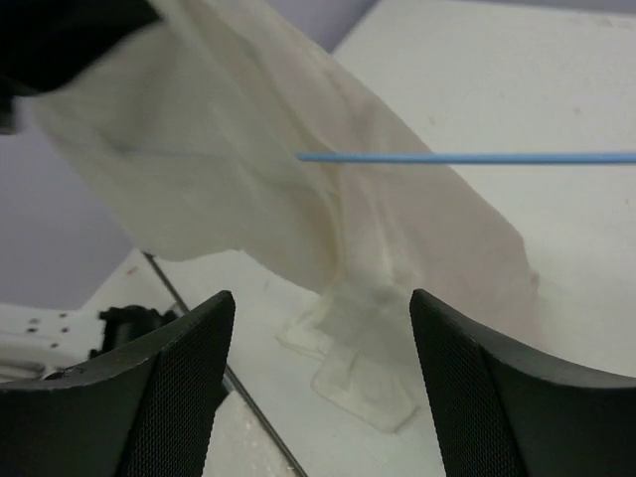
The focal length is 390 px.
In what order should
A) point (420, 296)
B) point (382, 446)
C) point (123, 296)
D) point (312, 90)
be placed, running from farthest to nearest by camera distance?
1. point (123, 296)
2. point (382, 446)
3. point (312, 90)
4. point (420, 296)

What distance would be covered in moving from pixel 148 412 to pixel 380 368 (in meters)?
0.373

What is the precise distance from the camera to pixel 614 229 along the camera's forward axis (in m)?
0.403

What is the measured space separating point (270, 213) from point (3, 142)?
56.3 centimetres

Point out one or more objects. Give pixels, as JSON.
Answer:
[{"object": "hanger wire", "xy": [477, 157]}, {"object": "t-shirt", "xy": [248, 189]}]

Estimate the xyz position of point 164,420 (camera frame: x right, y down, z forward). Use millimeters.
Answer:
(-37, 40, 88)

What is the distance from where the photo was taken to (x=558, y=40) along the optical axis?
0.543 metres

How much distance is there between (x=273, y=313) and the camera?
549 millimetres

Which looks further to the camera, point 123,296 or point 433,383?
point 123,296

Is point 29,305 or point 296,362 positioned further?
point 29,305

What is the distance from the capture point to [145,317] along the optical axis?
48.9cm

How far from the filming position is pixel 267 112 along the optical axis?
162 mm

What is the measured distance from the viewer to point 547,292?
0.404 m

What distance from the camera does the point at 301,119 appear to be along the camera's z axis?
0.537 ft

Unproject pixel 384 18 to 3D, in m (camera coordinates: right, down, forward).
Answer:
(0.113, -0.440, 0.754)

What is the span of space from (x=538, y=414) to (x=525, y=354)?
0.026m

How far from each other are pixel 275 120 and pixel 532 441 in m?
0.142

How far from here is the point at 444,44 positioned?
0.644 m
